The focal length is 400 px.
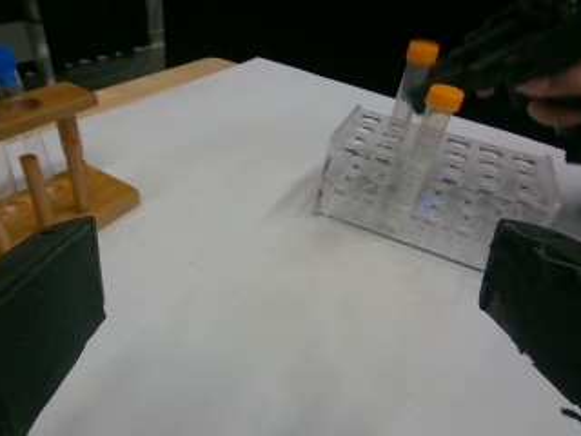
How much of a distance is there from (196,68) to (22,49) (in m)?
1.298

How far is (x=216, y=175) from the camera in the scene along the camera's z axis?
1.204ft

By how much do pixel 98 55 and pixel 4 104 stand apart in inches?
92.58

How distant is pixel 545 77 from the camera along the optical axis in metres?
0.279

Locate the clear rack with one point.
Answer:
(507,182)

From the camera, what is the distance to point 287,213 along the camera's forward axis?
335 mm

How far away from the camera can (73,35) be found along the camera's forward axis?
202.0 centimetres

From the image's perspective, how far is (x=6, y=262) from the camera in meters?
0.062

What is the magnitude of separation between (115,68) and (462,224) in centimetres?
237.3

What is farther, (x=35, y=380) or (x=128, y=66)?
(x=128, y=66)

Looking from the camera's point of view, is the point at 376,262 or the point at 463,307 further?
the point at 376,262

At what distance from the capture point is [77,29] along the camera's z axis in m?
2.020

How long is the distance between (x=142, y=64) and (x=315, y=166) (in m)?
2.253

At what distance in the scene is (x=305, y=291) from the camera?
27.0 cm

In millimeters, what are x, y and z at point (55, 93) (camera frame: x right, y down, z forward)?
(-166, -88, 263)

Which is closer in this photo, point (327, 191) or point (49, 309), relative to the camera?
point (49, 309)

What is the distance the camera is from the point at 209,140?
0.418 metres

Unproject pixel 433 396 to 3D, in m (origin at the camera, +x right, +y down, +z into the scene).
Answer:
(0.078, 0.098, 0.223)
